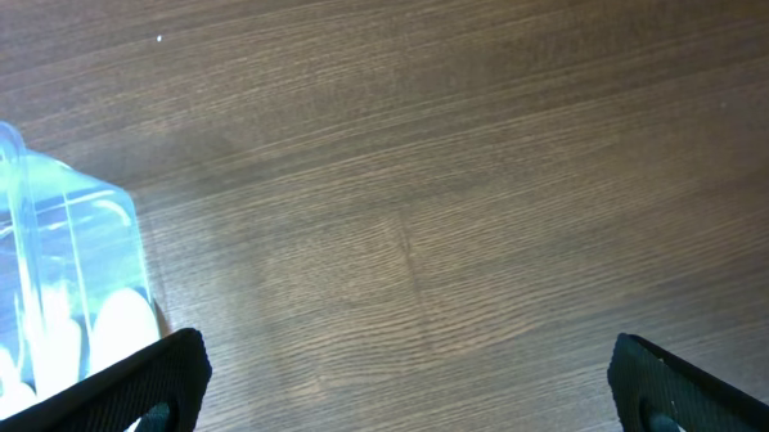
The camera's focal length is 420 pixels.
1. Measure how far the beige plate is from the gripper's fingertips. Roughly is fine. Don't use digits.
not in the image
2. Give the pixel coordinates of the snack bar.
not in view
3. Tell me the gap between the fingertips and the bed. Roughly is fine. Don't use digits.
can't see any bed
